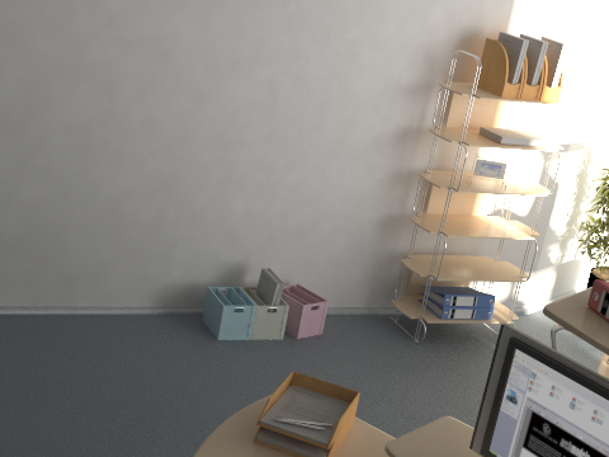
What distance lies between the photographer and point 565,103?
6.05m

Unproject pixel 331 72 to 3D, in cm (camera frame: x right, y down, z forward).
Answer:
(14, -81, 588)

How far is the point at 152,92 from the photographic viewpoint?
18.1 ft

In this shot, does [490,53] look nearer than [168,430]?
No

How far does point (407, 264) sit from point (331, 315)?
1.70 feet

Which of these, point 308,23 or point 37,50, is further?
point 308,23

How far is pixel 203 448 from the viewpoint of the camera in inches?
129

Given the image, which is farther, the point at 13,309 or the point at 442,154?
the point at 442,154

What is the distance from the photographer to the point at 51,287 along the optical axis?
18.6 ft

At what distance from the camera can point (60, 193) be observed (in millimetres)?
5499

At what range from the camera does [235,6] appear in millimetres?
5531

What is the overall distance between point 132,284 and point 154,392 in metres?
0.91

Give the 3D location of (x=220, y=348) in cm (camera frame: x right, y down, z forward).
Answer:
(-43, 61, 568)

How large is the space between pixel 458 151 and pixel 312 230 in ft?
2.91

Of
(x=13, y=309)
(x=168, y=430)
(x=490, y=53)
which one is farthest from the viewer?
(x=490, y=53)

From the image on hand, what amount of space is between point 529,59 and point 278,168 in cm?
142

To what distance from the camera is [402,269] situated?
6511 mm

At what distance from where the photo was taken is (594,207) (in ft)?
22.6

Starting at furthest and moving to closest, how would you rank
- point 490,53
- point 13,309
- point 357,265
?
1. point 357,265
2. point 490,53
3. point 13,309

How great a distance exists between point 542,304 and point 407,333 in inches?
46.6

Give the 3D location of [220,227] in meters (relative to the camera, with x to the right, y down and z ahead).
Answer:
(-0.45, 0.00, 5.94)

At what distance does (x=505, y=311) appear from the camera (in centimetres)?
655

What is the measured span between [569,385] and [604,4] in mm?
4020
